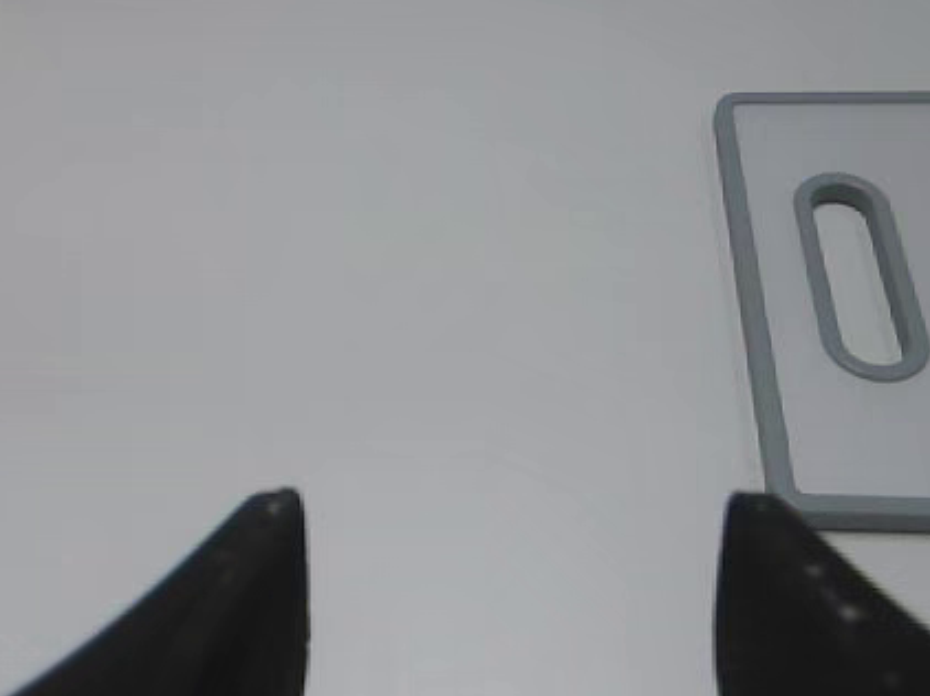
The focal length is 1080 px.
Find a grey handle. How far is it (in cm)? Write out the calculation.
Pixel: (845, 190)
Edge pixels: (812, 291), (907, 263)
Size in pixels = sqrt((907 - 812)**2 + (291 - 263)**2) = 99 px
Physical size ~ 4.1 cm
Distance from the camera = focal length * physical size / size in pixels = 1080 * 4.1 / 99 = 44.7 cm
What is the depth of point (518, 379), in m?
0.424
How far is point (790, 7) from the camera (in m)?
0.575
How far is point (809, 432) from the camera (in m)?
0.394
